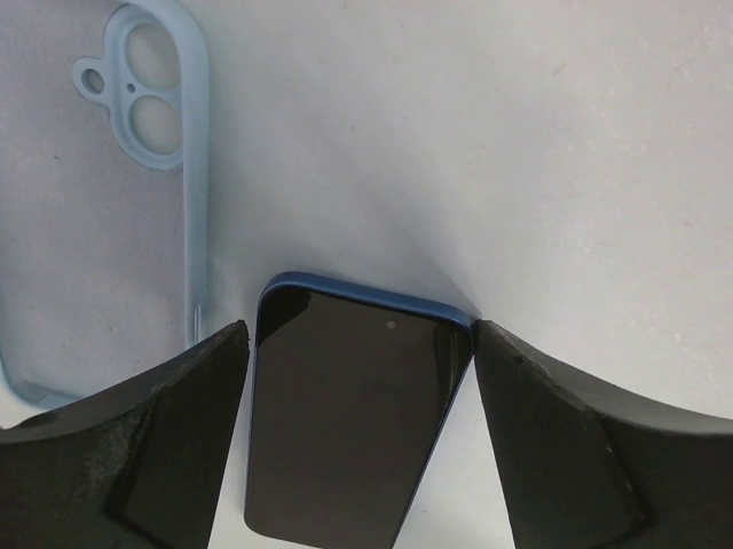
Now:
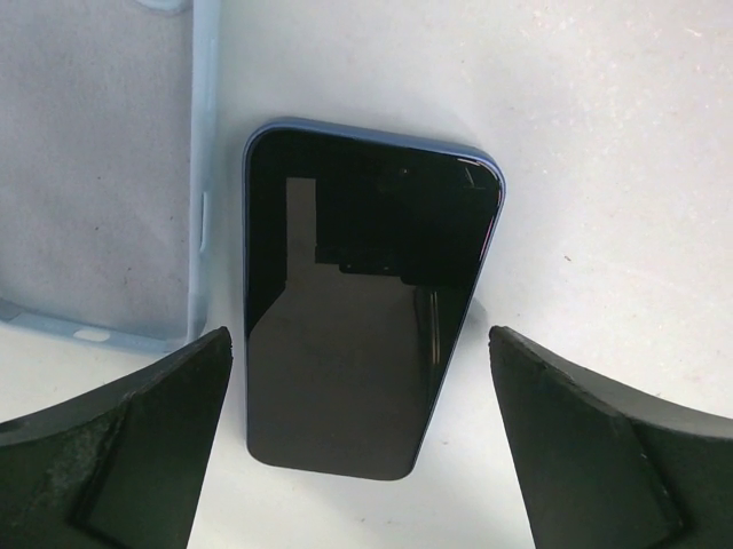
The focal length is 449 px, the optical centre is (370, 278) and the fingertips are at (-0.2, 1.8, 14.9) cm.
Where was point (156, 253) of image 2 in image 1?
[160, 349]
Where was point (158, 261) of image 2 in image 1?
[162, 355]
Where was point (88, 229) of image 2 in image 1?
[103, 329]
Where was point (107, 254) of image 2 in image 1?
[119, 349]
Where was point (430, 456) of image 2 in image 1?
[412, 529]
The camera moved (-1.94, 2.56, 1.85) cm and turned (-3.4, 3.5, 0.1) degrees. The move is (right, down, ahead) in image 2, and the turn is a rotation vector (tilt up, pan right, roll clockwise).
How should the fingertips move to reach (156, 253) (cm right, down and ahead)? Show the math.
In image 1: (160, 349)
Lens distortion: small
With the camera's turn undone = (160, 349) rotated by (3.4, -3.5, -0.1) degrees = (127, 324)
Disparity in y = 324 - 253 = 71 px
Pixels from centre = 324 - 278 = 46 px
Depth = (focal length * move down - pixels from centre * move ahead) / disparity = (449 * 2.56 - 46 * 1.85) / 71 = (1149.44 - 85.1) / 71 = 1064.34 / 71 = 15.0 cm
Right of the camera = (x - centre x) * depth / focal length = (156 - 370) * 15.0 / 449 = -7.1 cm
Down from the camera = (y - centre y) * depth / focal length = (253 - 278) * 15.0 / 449 = -0.8 cm
Offset = (right, down, depth) - fingertips = (-7.1, -0.8, 15.0) - (-0.2, 1.8, 14.9) = (-6.9, -2.6, 0.1) cm
Between the fingers? no
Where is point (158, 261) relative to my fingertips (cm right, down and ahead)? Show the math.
In image 1: (162, 355)
Lens distortion: small
With the camera's turn undone = (162, 355) rotated by (3.4, -3.5, -0.1) degrees = (130, 330)
Disparity in y = 330 - 261 = 69 px
Pixels from centre = 330 - 278 = 52 px
Depth = (focal length * move down - pixels from centre * move ahead) / disparity = (449 * 2.56 - 52 * 1.85) / 69 = (1149.44 - 96.2) / 69 = 1053.24 / 69 = 15.3 cm
Right of the camera = (x - centre x) * depth / focal length = (158 - 370) * 15.3 / 449 = -7.2 cm
Down from the camera = (y - centre y) * depth / focal length = (261 - 278) * 15.3 / 449 = -0.6 cm
Offset = (right, down, depth) - fingertips = (-7.2, -0.6, 15.3) - (-0.2, 1.8, 14.9) = (-7.0, -2.4, 0.4) cm
Between the fingers? no
